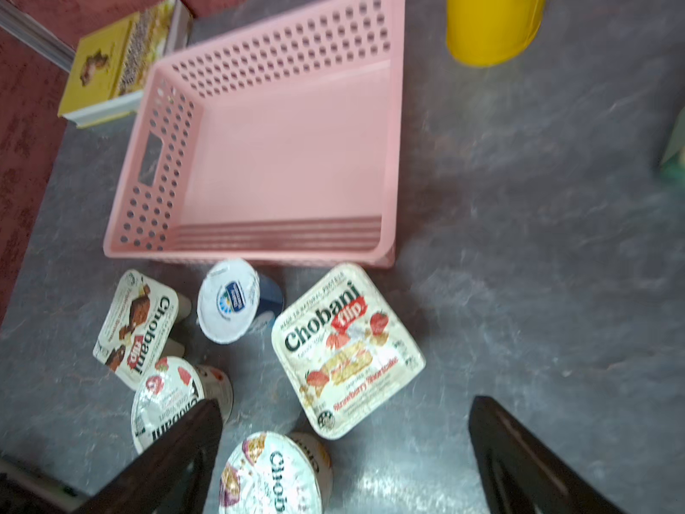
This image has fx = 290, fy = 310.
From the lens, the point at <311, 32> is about 32.6 cm away.
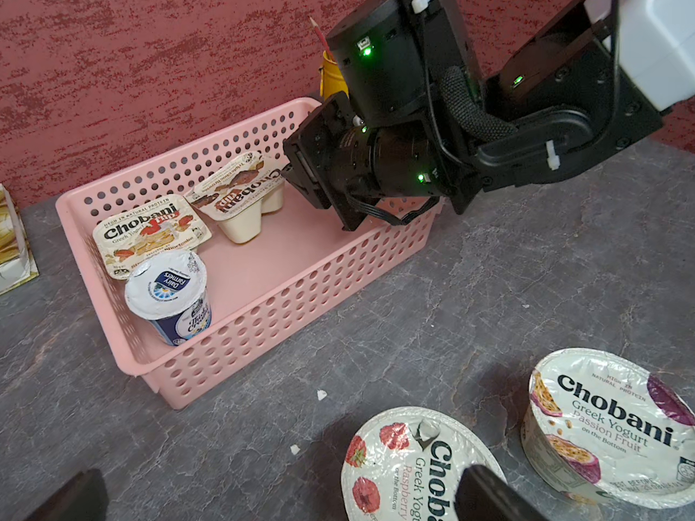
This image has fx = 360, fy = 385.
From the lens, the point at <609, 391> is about 27.8 cm away.
